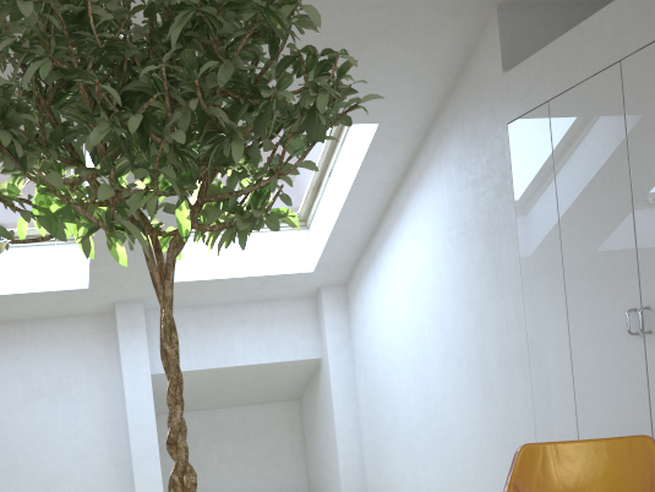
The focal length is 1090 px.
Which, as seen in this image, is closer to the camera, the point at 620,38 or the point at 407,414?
the point at 620,38

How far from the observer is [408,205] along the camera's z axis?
7144mm

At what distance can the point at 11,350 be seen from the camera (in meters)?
7.85

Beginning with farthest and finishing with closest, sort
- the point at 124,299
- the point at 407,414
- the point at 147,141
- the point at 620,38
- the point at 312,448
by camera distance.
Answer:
the point at 312,448 > the point at 124,299 > the point at 407,414 > the point at 620,38 > the point at 147,141

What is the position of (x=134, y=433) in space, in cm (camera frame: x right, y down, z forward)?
(-141, 136, 784)

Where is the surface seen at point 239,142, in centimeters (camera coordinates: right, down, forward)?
(-15, -17, 191)

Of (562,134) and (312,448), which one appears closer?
(562,134)

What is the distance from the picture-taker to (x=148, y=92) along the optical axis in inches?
77.2

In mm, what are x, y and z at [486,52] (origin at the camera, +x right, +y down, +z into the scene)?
(844, -1011, 5982)

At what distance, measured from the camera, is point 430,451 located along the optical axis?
22.9 feet

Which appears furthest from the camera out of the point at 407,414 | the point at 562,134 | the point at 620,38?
the point at 407,414

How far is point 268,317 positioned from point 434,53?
2.98 metres

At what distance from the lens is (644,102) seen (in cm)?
457

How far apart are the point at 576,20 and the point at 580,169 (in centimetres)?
122

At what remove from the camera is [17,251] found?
758 cm

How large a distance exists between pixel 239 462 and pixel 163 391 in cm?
105

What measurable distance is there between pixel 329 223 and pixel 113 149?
18.4 ft

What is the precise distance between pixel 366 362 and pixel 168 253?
6.10 m

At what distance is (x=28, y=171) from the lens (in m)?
1.92

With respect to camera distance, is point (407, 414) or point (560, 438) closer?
point (560, 438)

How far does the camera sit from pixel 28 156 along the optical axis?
2009mm

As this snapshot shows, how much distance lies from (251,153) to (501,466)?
4255 millimetres

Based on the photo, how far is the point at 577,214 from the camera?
512 centimetres
